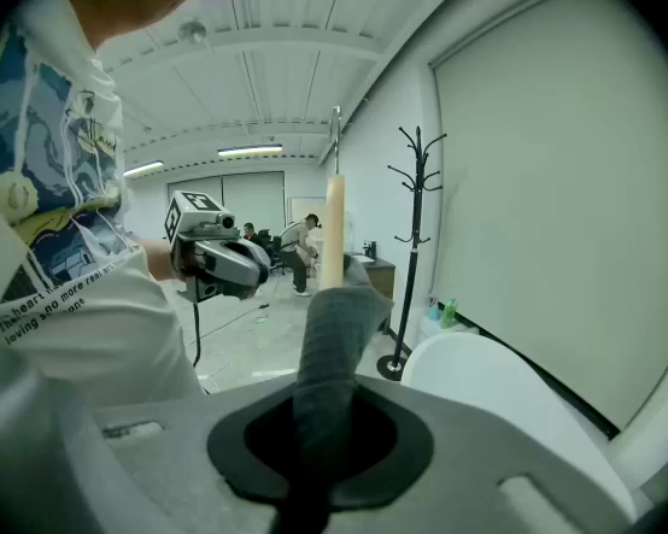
How far does the garment at (332, 333) sit from the spot at (416, 160)? Reply in plain English.
~4.0 ft
i need the depth for the garment at (332, 333)
Reply in plain English.
About 0.3 ft.
How far is it from the spot at (419, 294) over to the spot at (373, 350)? Reply in plain English.
Somewhere around 2.2 ft.
distance camera the spot at (416, 160)
Reply in plain English.
I'd estimate 3.2 ft.
